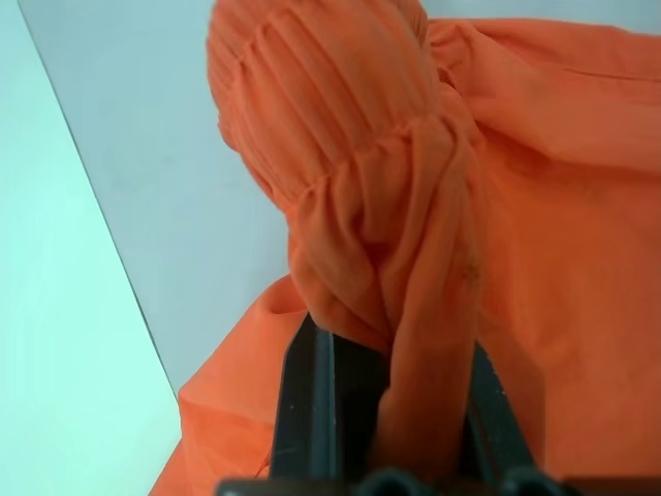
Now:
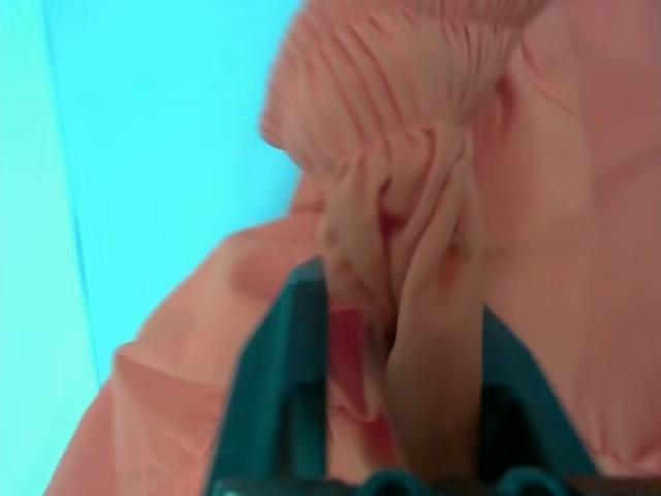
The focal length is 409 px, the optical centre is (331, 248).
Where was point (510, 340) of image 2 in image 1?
on the gripper
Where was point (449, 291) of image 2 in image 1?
moved
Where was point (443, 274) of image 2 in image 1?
moved
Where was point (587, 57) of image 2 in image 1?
[514, 60]
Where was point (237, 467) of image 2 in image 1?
on the gripper
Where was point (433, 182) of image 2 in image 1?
moved
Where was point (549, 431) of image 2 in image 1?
on the gripper
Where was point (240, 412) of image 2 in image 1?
on the gripper
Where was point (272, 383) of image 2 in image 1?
moved
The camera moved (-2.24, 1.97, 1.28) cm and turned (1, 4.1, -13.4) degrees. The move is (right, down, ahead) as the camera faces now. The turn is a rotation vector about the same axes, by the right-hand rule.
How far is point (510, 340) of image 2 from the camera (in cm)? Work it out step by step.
In image 1: it moves with the camera, so can't triangulate
Estimated depth ≈ 6.5 cm
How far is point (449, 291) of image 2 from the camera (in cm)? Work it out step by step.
In image 1: it moved, so can't triangulate
Estimated depth ≈ 6.3 cm
